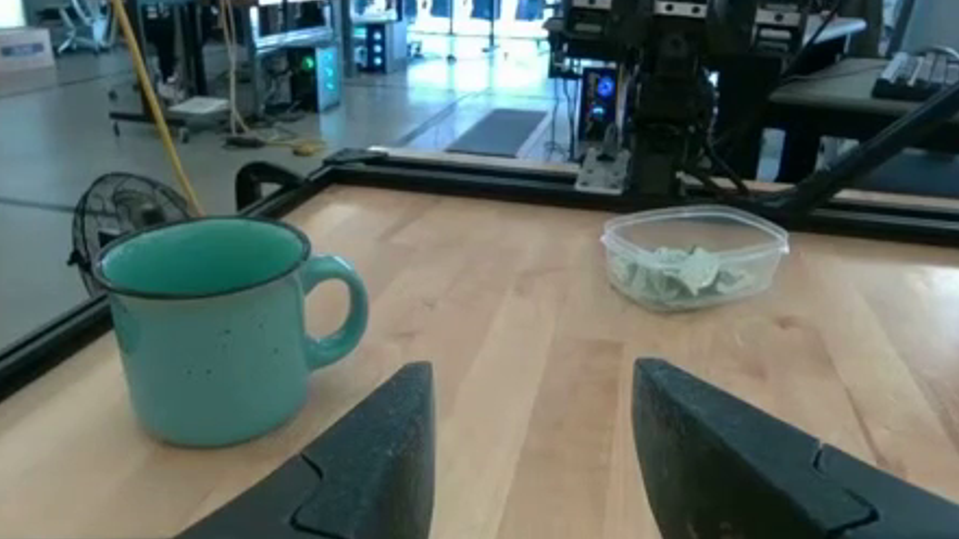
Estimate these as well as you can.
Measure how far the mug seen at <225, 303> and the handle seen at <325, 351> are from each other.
3.8 inches
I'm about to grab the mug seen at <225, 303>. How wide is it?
5.3 inches
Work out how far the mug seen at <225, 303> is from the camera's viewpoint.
13.4 inches
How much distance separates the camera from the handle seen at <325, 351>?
16.7 inches
